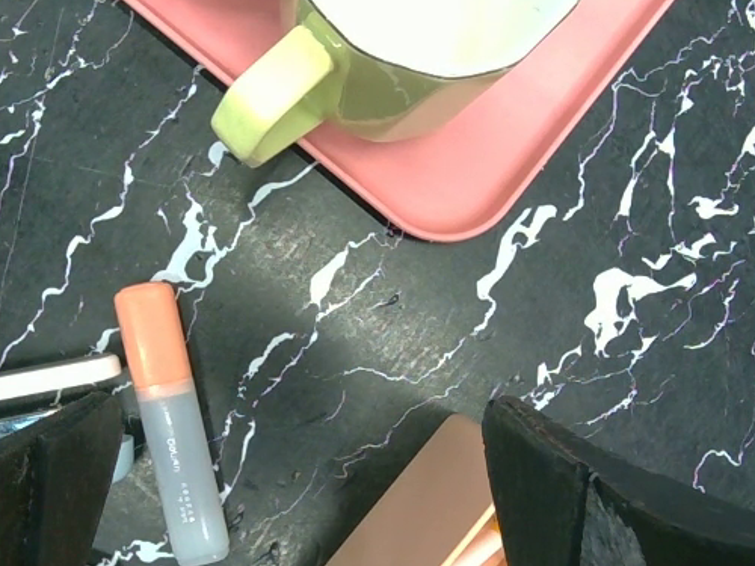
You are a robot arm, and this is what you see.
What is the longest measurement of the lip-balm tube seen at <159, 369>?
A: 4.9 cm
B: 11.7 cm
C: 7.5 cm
B
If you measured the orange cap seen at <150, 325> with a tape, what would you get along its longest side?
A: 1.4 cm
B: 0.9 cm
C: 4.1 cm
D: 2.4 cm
C
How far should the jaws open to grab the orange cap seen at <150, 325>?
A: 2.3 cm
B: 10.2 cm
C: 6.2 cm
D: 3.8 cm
A
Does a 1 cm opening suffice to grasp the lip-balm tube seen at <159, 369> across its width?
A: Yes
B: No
B
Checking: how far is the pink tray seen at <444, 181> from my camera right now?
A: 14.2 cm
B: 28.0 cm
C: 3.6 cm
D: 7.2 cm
B
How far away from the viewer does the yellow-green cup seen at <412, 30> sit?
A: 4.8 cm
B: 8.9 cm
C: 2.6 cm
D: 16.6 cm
D
